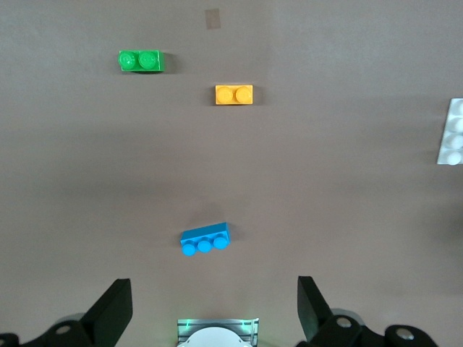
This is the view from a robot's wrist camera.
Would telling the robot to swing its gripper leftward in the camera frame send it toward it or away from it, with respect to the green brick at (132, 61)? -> toward it
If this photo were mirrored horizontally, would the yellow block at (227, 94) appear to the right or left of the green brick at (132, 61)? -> left
